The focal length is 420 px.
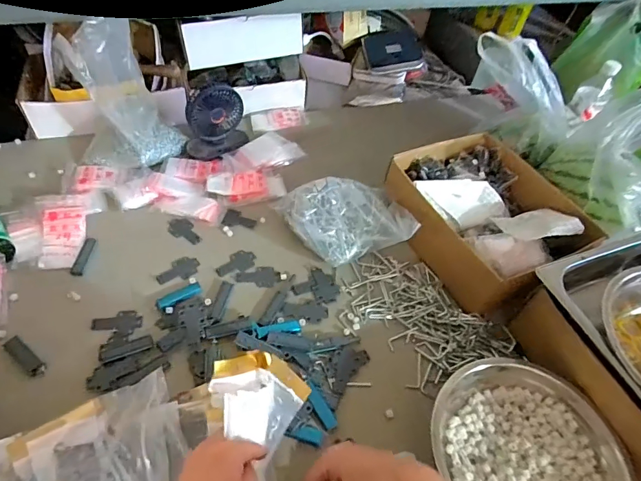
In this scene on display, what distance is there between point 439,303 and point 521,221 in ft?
0.741

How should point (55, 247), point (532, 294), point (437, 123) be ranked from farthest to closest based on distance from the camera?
point (437, 123) → point (55, 247) → point (532, 294)

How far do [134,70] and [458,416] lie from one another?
82.8cm

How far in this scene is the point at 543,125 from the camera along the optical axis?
0.823 m

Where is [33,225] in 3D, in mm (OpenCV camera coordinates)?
(-524, -28, 746)

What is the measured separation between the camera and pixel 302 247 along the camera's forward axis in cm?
80.0

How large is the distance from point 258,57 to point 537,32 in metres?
0.954

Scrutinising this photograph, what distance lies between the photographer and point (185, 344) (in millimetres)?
649

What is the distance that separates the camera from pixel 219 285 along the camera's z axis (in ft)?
2.366

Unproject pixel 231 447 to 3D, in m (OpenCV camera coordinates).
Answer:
(-0.090, 0.206, 0.416)

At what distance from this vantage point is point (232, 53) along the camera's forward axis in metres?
0.993

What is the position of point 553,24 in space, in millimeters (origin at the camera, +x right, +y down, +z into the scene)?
(714, -663, 1316)

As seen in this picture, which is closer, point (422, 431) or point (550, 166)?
point (422, 431)

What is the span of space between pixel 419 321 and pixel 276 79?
0.701 meters

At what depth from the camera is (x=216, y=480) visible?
0.382 m

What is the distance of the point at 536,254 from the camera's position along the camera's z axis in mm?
712

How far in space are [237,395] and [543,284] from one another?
458mm

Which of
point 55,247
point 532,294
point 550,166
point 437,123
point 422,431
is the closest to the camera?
point 422,431

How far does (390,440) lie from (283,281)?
309mm

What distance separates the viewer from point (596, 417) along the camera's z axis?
0.583 m

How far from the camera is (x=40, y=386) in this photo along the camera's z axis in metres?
0.586

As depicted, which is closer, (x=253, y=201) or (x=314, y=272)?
(x=314, y=272)

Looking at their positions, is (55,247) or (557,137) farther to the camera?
(557,137)
